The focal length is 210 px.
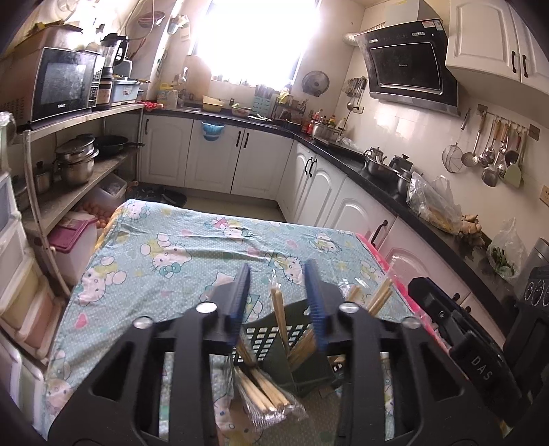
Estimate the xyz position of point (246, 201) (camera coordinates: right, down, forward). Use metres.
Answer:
(-0.243, -0.156, 1.884)

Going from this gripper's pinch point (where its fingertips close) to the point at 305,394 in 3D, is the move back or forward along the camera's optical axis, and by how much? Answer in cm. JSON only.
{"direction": "forward", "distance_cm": 10.1}

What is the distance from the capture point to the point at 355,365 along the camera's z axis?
0.05 meters

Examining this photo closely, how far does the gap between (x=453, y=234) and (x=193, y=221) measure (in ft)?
2.78

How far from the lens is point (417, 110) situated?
1.07m

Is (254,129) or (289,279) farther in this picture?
(254,129)

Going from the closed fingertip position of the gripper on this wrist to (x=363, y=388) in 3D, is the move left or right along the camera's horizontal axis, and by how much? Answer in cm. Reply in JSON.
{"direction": "right", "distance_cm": 2.5}

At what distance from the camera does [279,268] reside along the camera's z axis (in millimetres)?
469

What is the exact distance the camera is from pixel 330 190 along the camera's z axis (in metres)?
1.12

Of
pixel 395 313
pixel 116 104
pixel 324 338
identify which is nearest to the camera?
pixel 324 338

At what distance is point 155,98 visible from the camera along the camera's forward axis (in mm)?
1569

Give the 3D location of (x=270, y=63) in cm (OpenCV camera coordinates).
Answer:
(-3.4, -162.5, 179.0)

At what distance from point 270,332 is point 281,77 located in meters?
2.33

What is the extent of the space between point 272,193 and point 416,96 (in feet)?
4.70

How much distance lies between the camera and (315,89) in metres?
1.91

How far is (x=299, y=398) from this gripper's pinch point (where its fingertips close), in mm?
243

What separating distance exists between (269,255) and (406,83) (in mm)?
1451

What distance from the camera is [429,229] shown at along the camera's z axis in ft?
1.66

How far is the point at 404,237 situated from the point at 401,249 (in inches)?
1.68

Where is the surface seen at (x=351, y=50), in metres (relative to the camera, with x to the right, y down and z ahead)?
(0.876, -1.917, 1.715)

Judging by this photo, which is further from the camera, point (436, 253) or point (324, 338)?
point (436, 253)

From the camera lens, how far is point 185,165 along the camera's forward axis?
1.57 meters

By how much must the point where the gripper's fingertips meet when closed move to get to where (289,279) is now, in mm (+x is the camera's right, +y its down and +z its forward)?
(34, 97, 316)

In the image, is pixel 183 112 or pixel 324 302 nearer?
pixel 324 302

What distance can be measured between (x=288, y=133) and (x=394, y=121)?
2.833 feet

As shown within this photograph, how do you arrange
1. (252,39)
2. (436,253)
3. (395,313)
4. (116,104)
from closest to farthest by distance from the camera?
(395,313) < (436,253) < (116,104) < (252,39)

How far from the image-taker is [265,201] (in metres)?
1.93
